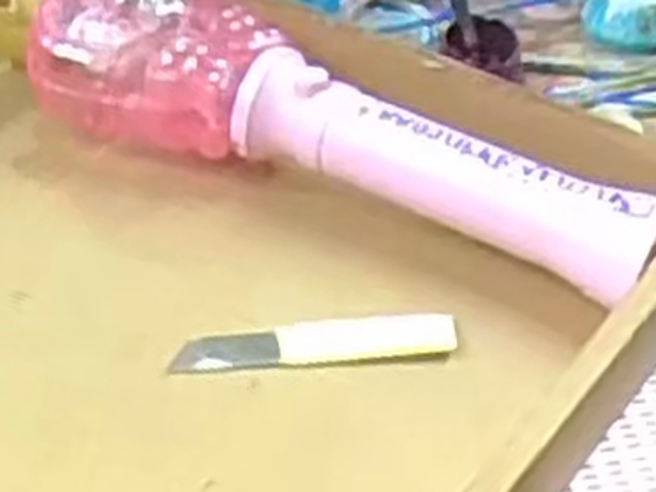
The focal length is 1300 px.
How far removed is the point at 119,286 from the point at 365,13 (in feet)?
0.758

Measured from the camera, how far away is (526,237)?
0.516 m

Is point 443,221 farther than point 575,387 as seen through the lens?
Yes

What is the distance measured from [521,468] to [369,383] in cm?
10.6

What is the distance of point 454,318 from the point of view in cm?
50.3

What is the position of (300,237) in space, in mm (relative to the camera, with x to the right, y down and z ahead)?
(-11, -4, 547)

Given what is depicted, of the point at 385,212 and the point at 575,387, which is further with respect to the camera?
the point at 385,212

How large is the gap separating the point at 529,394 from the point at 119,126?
0.698 ft

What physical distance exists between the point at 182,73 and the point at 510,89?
0.138 m

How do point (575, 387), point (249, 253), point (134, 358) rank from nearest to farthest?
point (575, 387), point (134, 358), point (249, 253)

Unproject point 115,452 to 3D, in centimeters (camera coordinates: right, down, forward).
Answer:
(-7.3, 7.1, 44.6)

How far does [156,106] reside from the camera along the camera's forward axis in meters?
0.552

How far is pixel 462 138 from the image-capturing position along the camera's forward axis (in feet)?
1.705

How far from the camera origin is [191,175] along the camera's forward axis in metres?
0.571

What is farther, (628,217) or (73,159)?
(73,159)

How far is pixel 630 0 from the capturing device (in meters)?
0.664

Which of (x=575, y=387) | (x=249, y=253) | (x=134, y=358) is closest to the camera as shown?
(x=575, y=387)

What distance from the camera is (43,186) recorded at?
56.0 centimetres

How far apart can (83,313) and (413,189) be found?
140 mm

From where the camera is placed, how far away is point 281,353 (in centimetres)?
48.2

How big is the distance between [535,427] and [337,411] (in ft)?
0.304

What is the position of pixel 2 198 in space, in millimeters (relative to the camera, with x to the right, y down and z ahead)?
(-135, -20, 549)

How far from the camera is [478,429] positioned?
468mm
